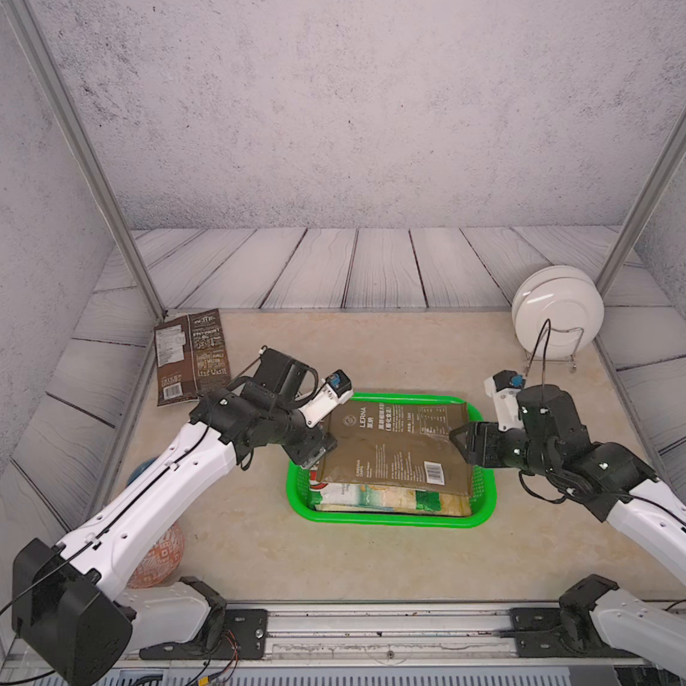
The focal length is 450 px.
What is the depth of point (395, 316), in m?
1.226
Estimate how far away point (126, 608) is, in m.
0.470
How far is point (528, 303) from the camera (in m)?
1.043
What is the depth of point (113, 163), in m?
0.956
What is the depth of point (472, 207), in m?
1.036
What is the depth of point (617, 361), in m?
1.170
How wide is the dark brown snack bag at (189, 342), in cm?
16.8
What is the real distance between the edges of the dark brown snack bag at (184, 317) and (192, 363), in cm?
15.6
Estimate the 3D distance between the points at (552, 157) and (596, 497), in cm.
72.1
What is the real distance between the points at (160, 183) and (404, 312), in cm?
67.0
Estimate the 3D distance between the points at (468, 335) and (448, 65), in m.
0.617
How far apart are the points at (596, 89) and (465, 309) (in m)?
0.574
